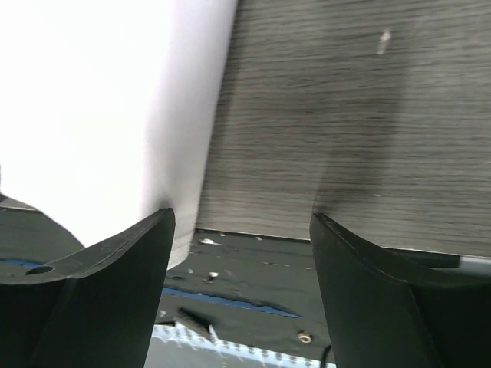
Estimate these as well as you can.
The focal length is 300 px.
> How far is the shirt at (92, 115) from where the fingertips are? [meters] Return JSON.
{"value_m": 0.091}
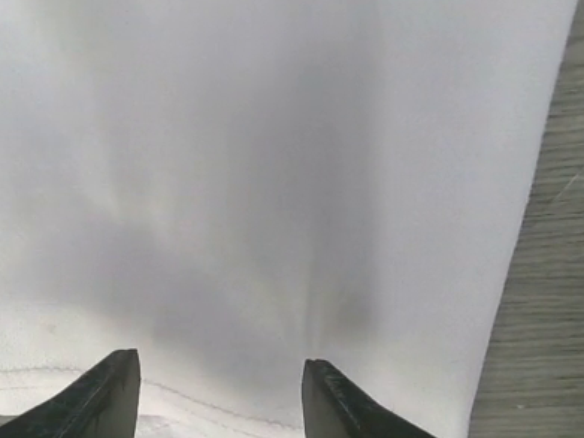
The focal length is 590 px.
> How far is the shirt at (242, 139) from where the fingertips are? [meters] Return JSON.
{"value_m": 0.060}
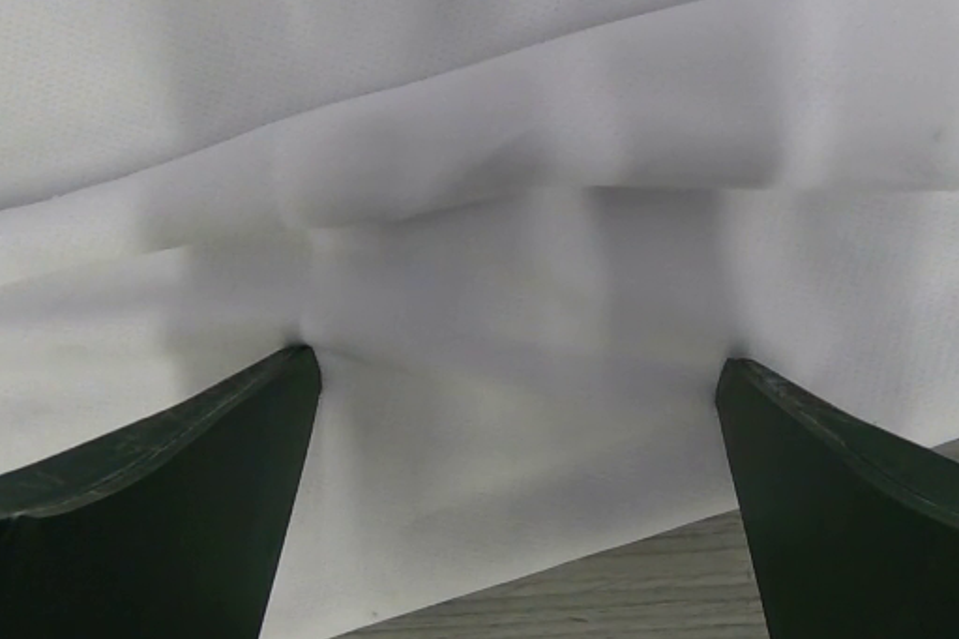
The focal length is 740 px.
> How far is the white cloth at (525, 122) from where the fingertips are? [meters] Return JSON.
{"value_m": 0.051}
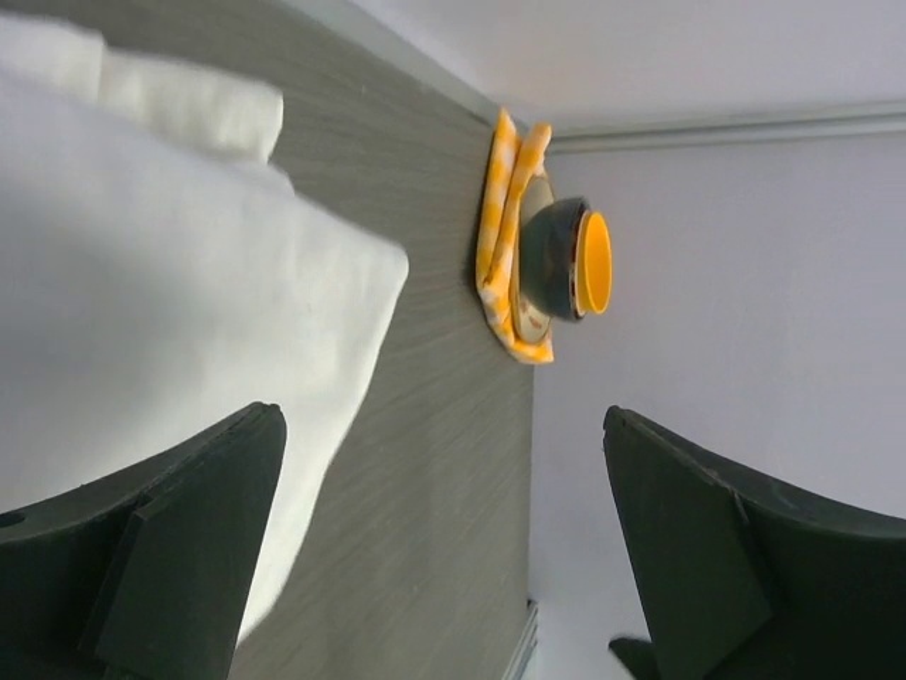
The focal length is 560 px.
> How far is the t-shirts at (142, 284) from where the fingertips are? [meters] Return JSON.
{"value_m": 0.111}
